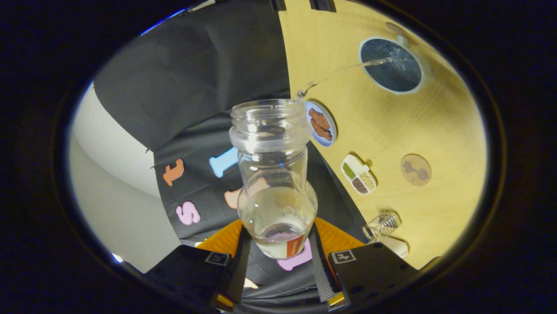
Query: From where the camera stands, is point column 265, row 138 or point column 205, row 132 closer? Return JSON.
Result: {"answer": "point column 265, row 138"}
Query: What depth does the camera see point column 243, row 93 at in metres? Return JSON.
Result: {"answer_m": 0.986}
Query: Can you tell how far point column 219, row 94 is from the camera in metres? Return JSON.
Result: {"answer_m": 0.903}
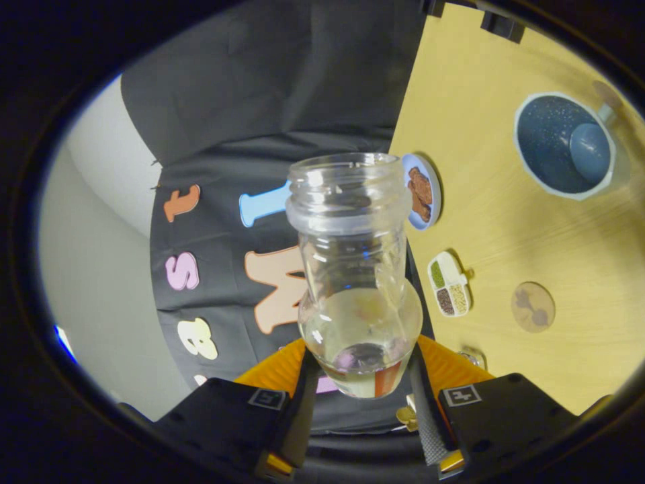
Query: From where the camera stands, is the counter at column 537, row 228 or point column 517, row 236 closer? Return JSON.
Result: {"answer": "counter at column 537, row 228"}
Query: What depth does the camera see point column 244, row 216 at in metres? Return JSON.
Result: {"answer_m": 0.961}
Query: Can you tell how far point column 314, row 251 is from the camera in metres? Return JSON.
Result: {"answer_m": 0.079}
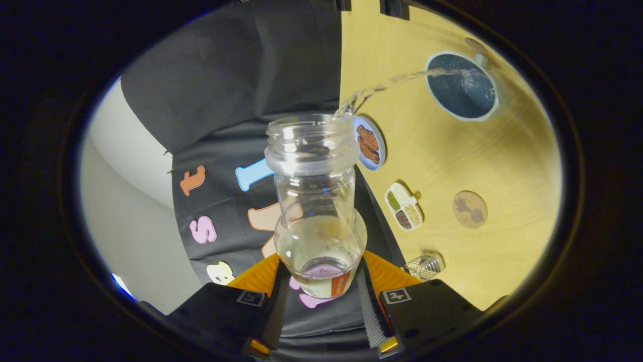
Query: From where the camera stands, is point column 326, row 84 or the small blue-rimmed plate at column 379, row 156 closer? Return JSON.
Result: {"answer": "small blue-rimmed plate at column 379, row 156"}
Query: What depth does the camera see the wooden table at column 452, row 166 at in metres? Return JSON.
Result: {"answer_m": 0.227}
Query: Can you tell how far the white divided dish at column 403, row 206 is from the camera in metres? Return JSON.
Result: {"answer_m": 0.429}
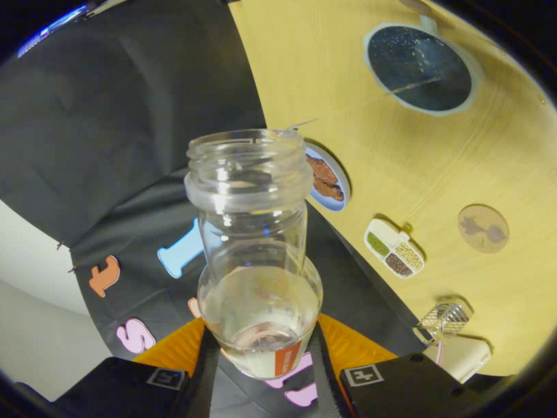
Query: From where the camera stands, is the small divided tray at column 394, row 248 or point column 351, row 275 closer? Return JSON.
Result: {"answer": "small divided tray at column 394, row 248"}
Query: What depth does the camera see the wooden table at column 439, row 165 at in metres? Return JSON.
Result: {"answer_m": 0.224}
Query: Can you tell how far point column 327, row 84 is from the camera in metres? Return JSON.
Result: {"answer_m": 0.294}
